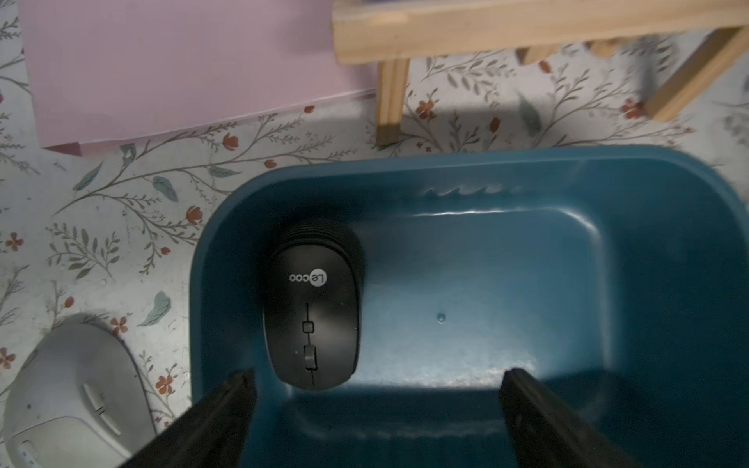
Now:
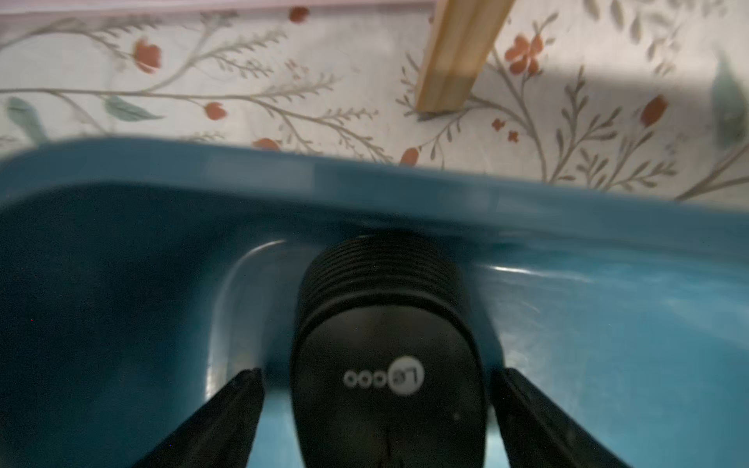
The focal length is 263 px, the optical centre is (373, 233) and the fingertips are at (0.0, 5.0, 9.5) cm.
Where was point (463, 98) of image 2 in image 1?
[397, 135]
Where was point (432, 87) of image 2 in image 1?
[381, 132]
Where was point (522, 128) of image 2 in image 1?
[431, 144]
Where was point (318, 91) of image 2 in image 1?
[324, 144]
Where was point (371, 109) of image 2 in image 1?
[353, 148]
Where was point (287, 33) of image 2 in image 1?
[304, 119]
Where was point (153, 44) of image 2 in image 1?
[233, 136]
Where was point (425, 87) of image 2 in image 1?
[377, 133]
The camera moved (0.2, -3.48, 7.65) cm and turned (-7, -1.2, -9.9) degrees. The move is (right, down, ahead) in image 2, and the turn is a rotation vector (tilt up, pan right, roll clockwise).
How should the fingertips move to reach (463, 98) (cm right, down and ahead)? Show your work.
Match in image 1: (397, 135)
Lens distortion: small
With the camera's turn undone = (397, 135) rotated by (7, 1.2, 9.9) degrees = (424, 103)
Parallax in x = 424 - 463 = -39 px
Pixels from centre = 424 - 373 = 51 px
Depth = (focal length · move right - pixels from centre · move ahead) / parallax = (263 · 0.2 - 51 · 7.65) / (-39) = (52.6 - 390.15) / (-39) = -337.55 / (-39) = 8.7 cm
Right of the camera ≈ 3.0 cm
Down from the camera ≈ -4.2 cm
Offset = (right, down, depth) - fingertips = (3.0, -4.2, 8.7) - (0.0, 5.0, 9.5) = (3.0, -9.2, -0.8) cm
Would closing now pinch that exact spot? no
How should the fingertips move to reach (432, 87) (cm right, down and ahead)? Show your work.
Match in image 1: (381, 132)
Lens distortion: small, but non-square pixels can throw off triangulation
Depth by eye ≈ 8.0 cm
Right of the camera ≈ 1.8 cm
Down from the camera ≈ -4.1 cm
Offset = (right, down, depth) - fingertips = (1.8, -4.1, 8.0) - (0.0, 5.0, 9.5) = (1.8, -9.1, -1.5) cm
Would closing now pinch that exact spot? no
